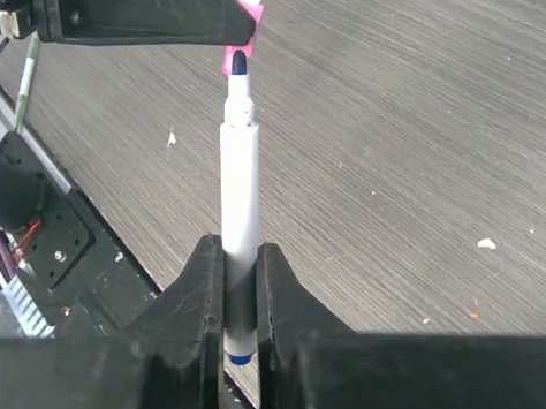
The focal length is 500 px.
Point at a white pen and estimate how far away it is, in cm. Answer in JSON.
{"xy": [240, 129], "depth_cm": 11.3}
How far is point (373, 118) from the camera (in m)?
0.376
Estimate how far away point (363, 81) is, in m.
0.389
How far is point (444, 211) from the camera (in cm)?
33.4
